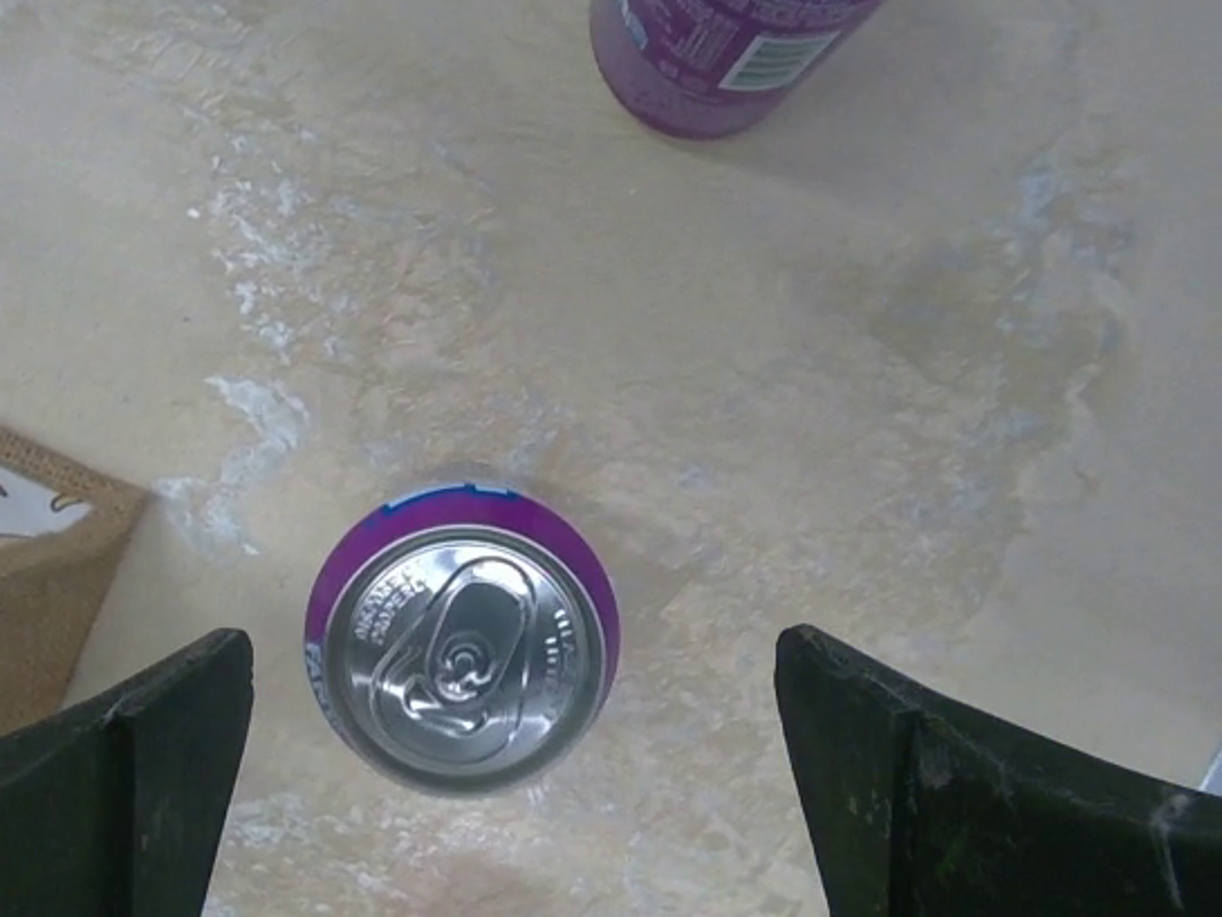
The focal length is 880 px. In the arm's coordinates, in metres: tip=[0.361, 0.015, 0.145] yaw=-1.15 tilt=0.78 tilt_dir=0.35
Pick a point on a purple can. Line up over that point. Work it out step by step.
Purple can: pixel (463, 615)
Where the gripper would land: (506, 621)
Offset right in the picture ≈ -0.008 m
Offset up in the picture ≈ 0.001 m
Picture right, in the arm's axes = (cos(yaw), sin(yaw)) = (cos(-1.15), sin(-1.15)) = (0.408, -0.913)
Picture up, in the arm's axes = (-sin(yaw), cos(yaw)) = (0.913, 0.408)
Move = offset right · picture right + offset up · picture up = -0.008 · (0.408, -0.913) + 0.001 · (0.913, 0.408) = (-0.002, 0.008) m
New position = tip + move = (0.361, 0.015) + (-0.002, 0.008) = (0.359, 0.023) m
Length of the move = √((-0.002)² + 0.008²) = 0.008 m
Lined up already (within 0.02 m)? 0.008 < 0.02, so yes
